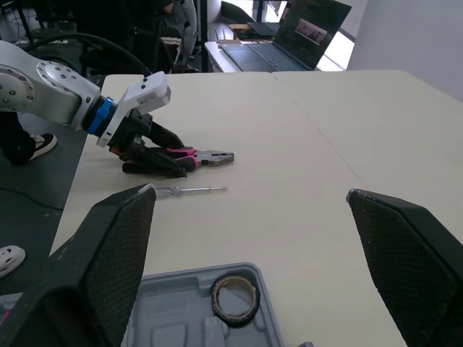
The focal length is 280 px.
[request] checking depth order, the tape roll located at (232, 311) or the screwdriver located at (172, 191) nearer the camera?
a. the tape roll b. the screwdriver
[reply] a
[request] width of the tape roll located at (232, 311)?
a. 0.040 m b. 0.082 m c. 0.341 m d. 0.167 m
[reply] a
